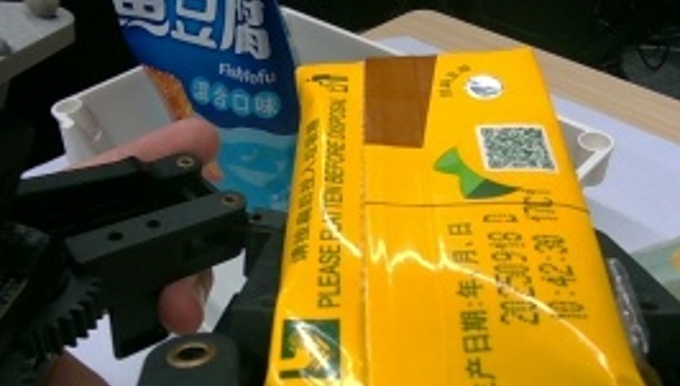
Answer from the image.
Quick one: depth of the point at <553, 24>? Reply in plain English.
About 155.4 cm.
Estimate the true distance between the point at <323, 320> and the point at <200, 98>. Reply in plain English.
~28.0 cm
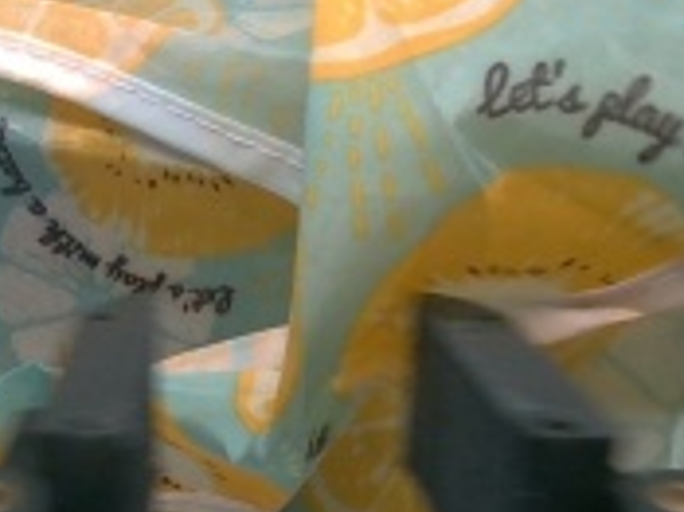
Quick one: depth of the point at <189, 424>? Reply in plain English.
About 9.9 cm.
Estimate the true distance between the point at <599, 349> and the point at <189, 424>. Reply in plain English.
~4.8 cm
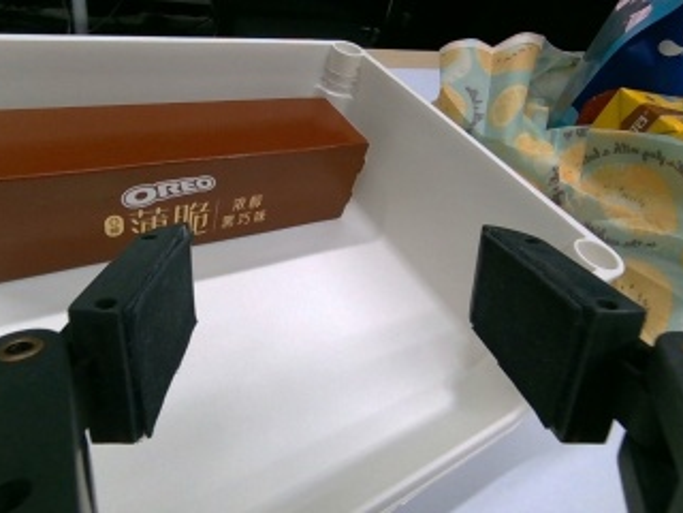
Quick one: depth of the point at <171, 165>? Reply in plain English.
About 19.0 cm.
Estimate the true distance between the point at <395, 180> and the point at <146, 148>. Reply in plain English.
~13.4 cm
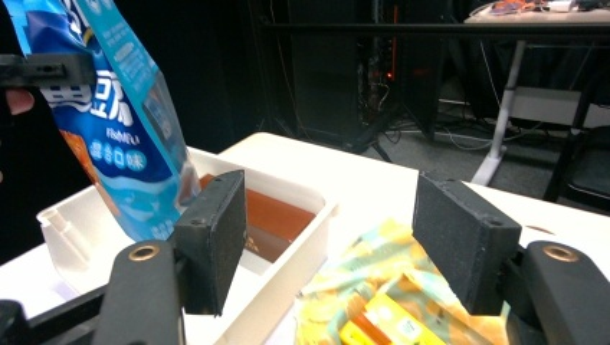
Quick one: depth of the point at <251, 247>? Reply in plain English.
About 36.8 cm.
Estimate the true distance between the point at <548, 144> and the point at <387, 260>. Reply in plain English.
~190.3 cm
